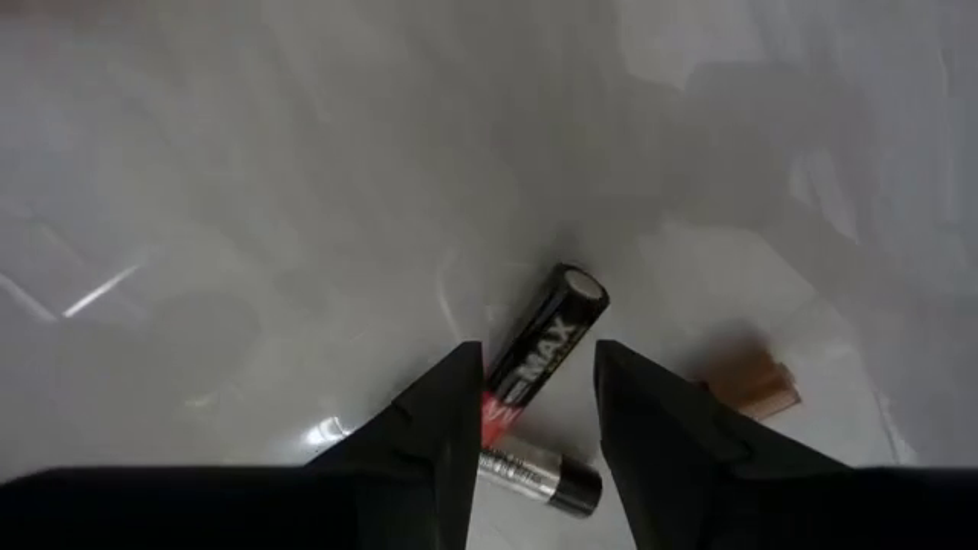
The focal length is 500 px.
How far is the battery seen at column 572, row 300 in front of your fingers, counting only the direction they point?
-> 0.7 cm.
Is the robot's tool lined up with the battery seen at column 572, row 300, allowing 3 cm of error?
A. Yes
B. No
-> A
